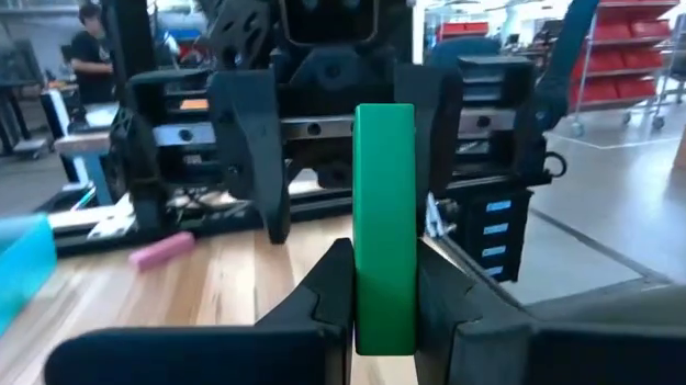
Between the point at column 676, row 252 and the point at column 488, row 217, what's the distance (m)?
I'd say 2.042 meters.
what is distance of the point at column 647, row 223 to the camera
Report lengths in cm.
It's roughly 220.0 centimeters from the lens.
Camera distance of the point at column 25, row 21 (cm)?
378.1 centimeters or so.
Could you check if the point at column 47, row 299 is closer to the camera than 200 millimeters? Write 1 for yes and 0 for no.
0
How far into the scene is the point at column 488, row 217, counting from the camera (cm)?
59.6 centimeters or so.
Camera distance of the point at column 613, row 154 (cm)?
Roughly 351.1 centimeters.
